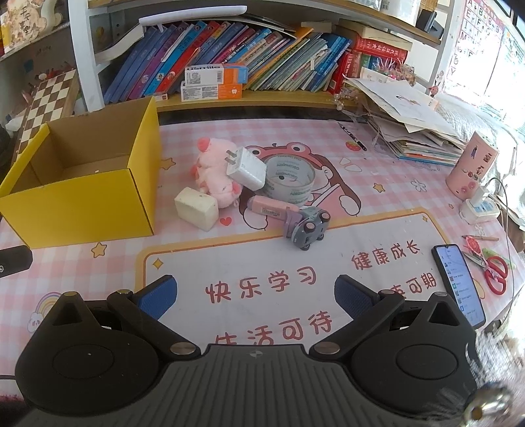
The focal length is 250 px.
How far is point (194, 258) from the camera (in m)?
0.300
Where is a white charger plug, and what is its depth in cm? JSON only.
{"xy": [246, 169], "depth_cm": 31.8}
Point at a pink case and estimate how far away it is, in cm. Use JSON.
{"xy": [272, 209], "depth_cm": 34.0}
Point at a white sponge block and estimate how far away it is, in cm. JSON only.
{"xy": [197, 209], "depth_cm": 30.3}
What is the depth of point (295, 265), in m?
0.305
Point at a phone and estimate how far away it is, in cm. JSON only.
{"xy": [459, 282], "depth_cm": 28.0}
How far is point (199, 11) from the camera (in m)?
0.326
